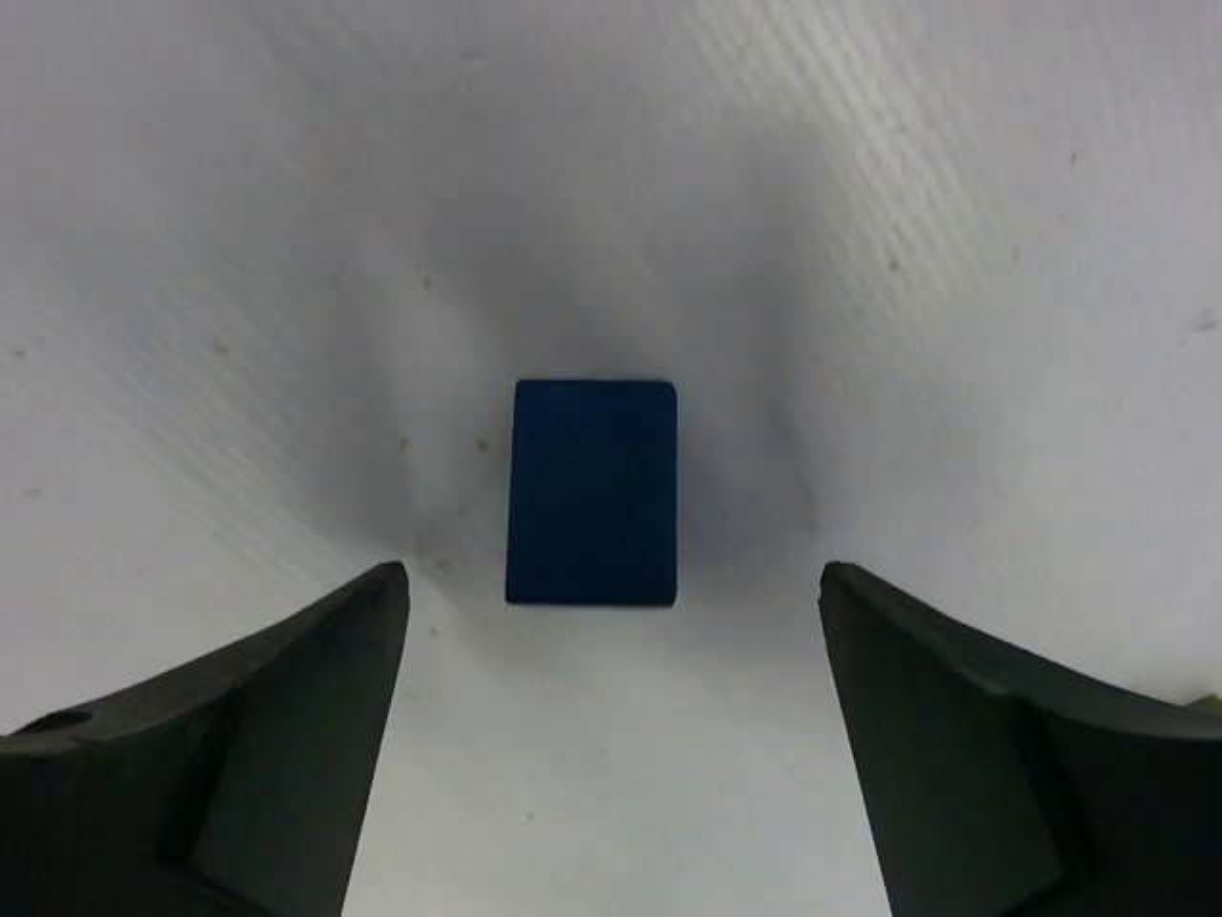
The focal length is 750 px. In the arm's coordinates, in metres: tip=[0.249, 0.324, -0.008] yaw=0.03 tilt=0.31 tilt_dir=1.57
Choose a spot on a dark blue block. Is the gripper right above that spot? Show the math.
Dark blue block: pixel (596, 482)
Where the gripper would land: (619, 557)
Offset right in the picture: about -0.004 m
Offset up in the picture: about 0.027 m
Picture right, in the arm's axes = (cos(yaw), sin(yaw)) = (cos(0.03), sin(0.03)) = (1.000, 0.030)
Picture up, in the arm's axes = (-sin(yaw), cos(yaw)) = (-0.030, 1.000)
Move = offset right * picture right + offset up * picture up = -0.004 * (1.000, 0.030) + 0.027 * (-0.030, 1.000) = (-0.005, 0.027) m
New position = tip + move = (0.249, 0.324) + (-0.005, 0.027) = (0.244, 0.351) m
Length of the move = sqrt((-0.005)^2 + 0.027^2) = 0.027 m
Lined up (within 0.02 m)? 0.027 >= 0.02, so no
